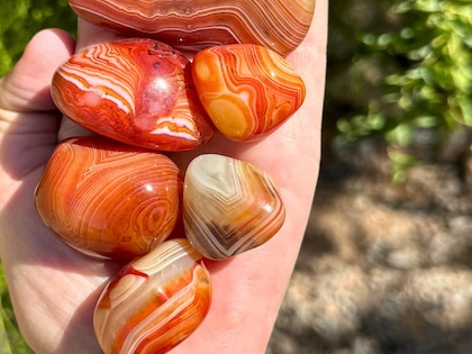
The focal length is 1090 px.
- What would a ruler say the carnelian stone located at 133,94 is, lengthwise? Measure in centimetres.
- It comes to about 4.3 cm.
